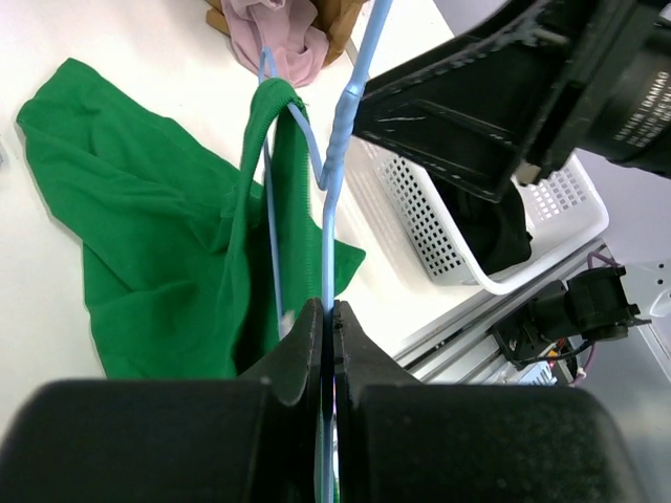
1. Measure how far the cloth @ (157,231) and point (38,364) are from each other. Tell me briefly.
Straight-line distance, the cloth @ (157,231) to point (38,364): 14.5 centimeters.
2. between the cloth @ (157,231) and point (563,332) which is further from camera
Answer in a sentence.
In terms of distance to the camera, between the cloth @ (157,231) and point (563,332) the larger belongs to point (563,332).
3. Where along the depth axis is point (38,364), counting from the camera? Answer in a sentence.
Point (38,364) appears at a camera distance of 31.8 centimeters.
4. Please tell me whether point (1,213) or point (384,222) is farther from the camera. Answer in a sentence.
Given point (1,213) and point (384,222), the farther one from the lens is point (384,222).
